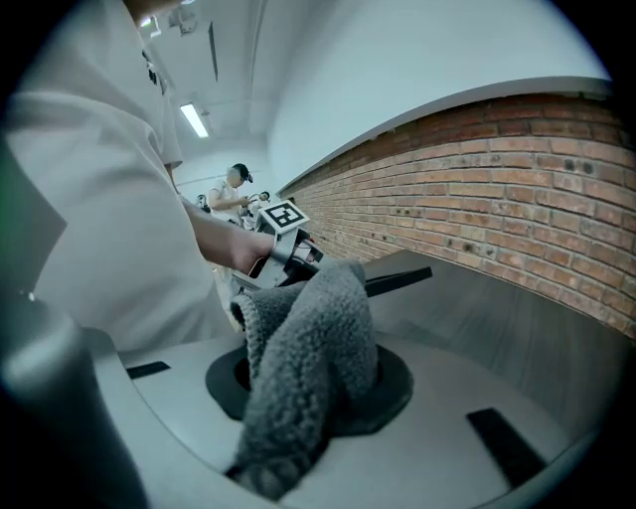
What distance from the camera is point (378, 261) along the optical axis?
70.8 centimetres

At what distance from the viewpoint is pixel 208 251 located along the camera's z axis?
0.682ft

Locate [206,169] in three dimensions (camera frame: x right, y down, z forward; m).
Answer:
(-2.761, -2.028, 2.994)

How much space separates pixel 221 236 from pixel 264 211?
0.082 meters

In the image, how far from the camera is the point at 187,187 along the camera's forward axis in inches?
115.43

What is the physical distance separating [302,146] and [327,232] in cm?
103.1

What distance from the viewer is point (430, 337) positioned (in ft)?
0.898

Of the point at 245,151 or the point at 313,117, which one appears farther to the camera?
the point at 245,151

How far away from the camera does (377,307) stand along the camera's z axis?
1.353 ft

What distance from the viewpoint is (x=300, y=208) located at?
8.001ft

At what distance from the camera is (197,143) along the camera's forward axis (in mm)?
2692

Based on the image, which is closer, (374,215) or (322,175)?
(374,215)

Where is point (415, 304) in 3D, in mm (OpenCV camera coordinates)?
(297, 162, 390)

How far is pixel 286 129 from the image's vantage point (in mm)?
1815

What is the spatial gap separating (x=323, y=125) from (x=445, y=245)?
1.239 meters

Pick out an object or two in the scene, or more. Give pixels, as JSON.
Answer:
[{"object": "grey fluffy cloth", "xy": [308, 357]}]

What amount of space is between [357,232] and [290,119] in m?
1.740

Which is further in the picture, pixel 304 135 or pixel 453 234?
pixel 304 135
